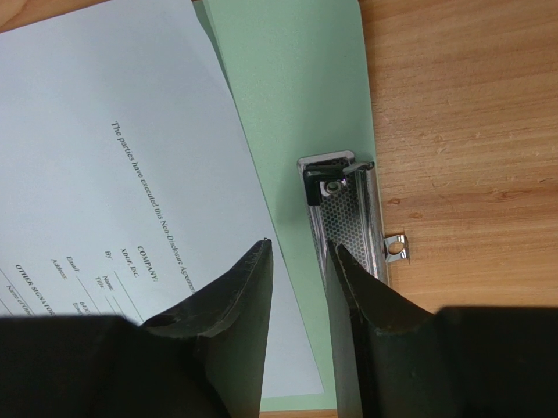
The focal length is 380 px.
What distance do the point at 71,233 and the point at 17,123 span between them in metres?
0.05

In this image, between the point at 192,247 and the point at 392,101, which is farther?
the point at 192,247

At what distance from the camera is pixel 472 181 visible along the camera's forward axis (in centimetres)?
14.5

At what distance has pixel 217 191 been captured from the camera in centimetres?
16.1

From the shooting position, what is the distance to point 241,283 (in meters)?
0.10

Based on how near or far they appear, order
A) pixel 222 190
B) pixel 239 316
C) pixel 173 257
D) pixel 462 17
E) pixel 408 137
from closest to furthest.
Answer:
pixel 239 316, pixel 462 17, pixel 408 137, pixel 222 190, pixel 173 257

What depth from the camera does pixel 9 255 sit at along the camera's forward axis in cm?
19.3

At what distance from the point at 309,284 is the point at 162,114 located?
0.328 ft

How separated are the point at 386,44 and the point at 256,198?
0.254 ft

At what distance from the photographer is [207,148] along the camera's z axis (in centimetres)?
15.1

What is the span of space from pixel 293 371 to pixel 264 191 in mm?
114

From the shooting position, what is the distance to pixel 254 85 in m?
0.14

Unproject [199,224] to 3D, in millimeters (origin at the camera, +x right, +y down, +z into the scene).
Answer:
(-35, 7, 170)

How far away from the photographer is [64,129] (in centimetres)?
15.5

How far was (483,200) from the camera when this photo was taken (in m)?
0.15

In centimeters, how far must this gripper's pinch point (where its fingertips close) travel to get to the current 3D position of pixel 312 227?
1.4

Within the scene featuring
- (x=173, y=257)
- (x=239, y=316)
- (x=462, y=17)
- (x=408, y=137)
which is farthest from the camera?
(x=173, y=257)

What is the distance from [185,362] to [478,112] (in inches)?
5.13

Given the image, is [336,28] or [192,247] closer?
[336,28]

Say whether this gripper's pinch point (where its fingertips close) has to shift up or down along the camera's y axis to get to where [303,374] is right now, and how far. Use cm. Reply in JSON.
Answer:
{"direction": "down", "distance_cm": 7.8}

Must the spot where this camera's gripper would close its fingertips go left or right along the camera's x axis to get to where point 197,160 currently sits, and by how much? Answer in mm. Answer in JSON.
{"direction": "left", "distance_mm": 41}

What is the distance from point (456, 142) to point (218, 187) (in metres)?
0.10

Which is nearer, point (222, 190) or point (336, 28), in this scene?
point (336, 28)

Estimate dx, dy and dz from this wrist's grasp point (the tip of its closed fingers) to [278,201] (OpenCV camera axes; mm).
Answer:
(-8, -20, 10)

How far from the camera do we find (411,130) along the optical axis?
0.453 feet

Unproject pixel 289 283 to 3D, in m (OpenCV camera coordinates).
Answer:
(0.005, 0.036, 0.180)

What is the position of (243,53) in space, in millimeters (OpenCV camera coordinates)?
(-12, -55, 132)
